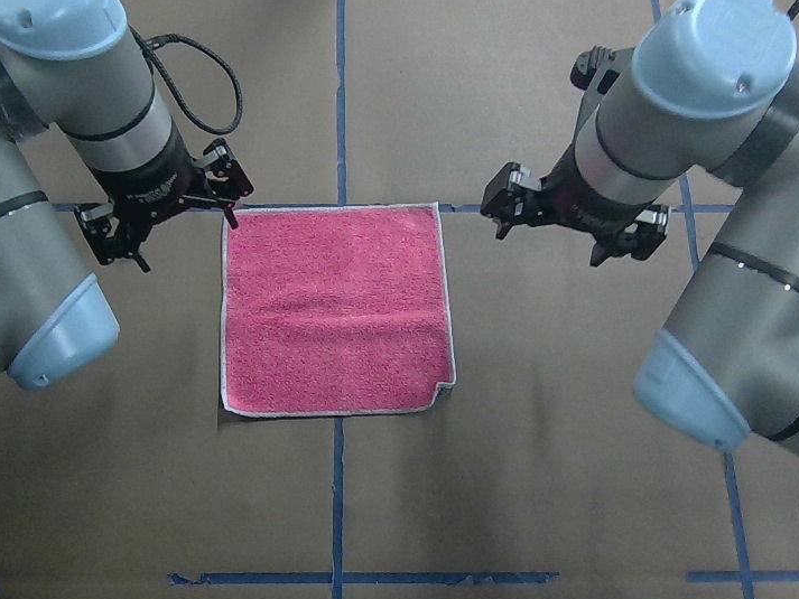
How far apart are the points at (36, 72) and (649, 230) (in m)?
0.474
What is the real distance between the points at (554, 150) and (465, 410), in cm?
33.6
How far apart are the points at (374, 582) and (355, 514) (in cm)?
6.7
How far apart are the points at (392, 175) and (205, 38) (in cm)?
30.2
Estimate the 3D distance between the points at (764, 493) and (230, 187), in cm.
60.7
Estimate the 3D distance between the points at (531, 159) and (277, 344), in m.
0.372
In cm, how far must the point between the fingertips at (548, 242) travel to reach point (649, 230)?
11.2
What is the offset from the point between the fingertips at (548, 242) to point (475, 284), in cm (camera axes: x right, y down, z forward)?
-5.0, 3.8, 12.4
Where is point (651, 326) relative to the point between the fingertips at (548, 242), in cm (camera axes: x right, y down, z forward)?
13.9, 8.3, 11.1
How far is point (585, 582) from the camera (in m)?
0.758
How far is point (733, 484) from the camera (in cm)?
79.1
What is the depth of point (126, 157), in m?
0.569
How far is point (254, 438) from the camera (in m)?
0.805
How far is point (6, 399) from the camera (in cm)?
81.8
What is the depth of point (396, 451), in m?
0.801
